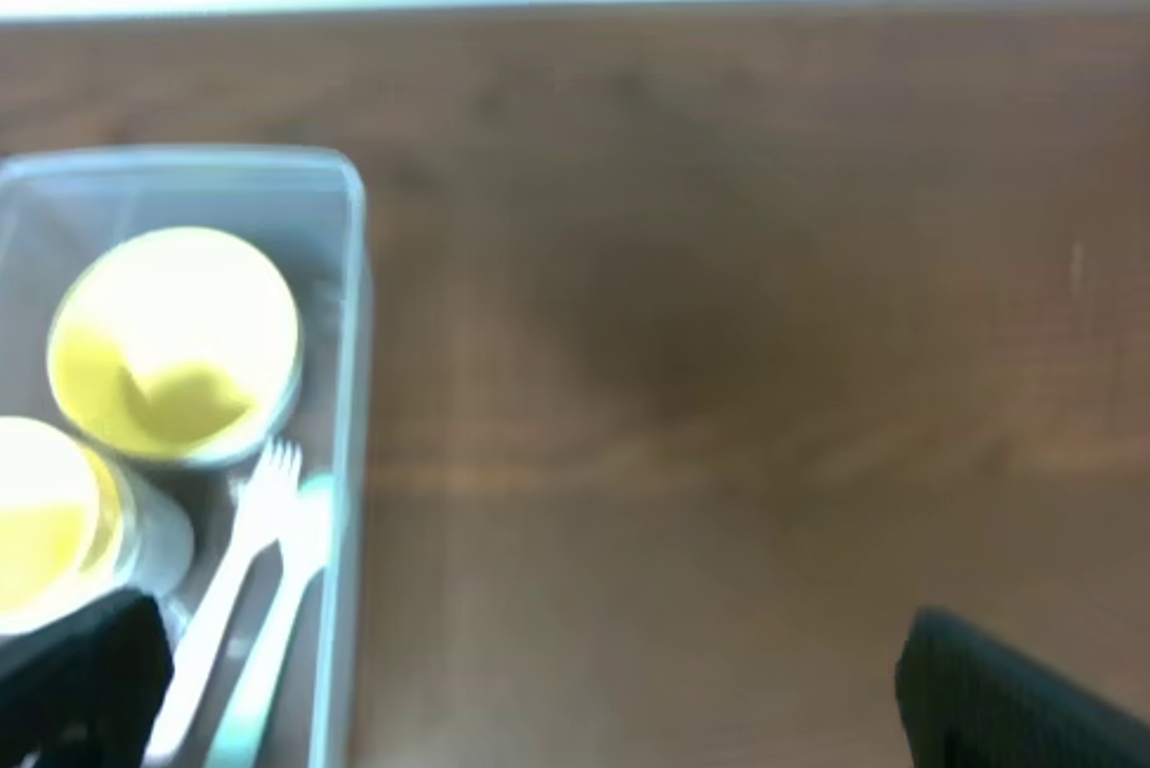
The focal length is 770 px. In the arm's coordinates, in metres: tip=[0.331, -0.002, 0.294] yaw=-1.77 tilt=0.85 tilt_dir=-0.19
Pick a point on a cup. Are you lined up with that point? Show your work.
Cup: pixel (175, 341)
Spot straight below the gripper: (528, 711)
Offset right in the picture ≈ -0.192 m
Offset up in the picture ≈ 0.183 m
Picture right, in the arm's axes = (cos(yaw), sin(yaw)) = (cos(-1.77), sin(-1.77)) = (-0.198, -0.980)
Picture up, in the arm's axes = (-sin(yaw), cos(yaw)) = (0.980, -0.198)
Move = offset right × picture right + offset up × picture up = -0.192 × (-0.198, -0.980) + 0.183 × (0.980, -0.198) = (0.217, 0.152) m
Goal = tip + move = (0.331, -0.002) + (0.217, 0.152) = (0.548, 0.150) m
Distance to move = √(0.217² + 0.152²) = 0.265 m
Lined up (within 0.02 m)? 0.265 ≥ 0.02, so no
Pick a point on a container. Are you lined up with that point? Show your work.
Container: pixel (64, 204)
Spot straight below the gripper: (528, 711)
Offset right in the picture ≈ -0.232 m
Offset up in the picture ≈ 0.228 m
Picture right, in the arm's axes = (cos(yaw), sin(yaw)) = (cos(-1.77), sin(-1.77)) = (-0.198, -0.980)
Picture up, in the arm's axes = (-sin(yaw), cos(yaw)) = (0.980, -0.198)
Move = offset right × picture right + offset up × picture up = -0.232 × (-0.198, -0.980) + 0.228 × (0.980, -0.198) = (0.269, 0.182) m
Goal = tip + move = (0.331, -0.002) + (0.269, 0.182) = (0.600, 0.180) m
Distance to move = √(0.269² + 0.182²) = 0.325 m
Lined up (within 0.02 m)? 0.325 ≥ 0.02, so no
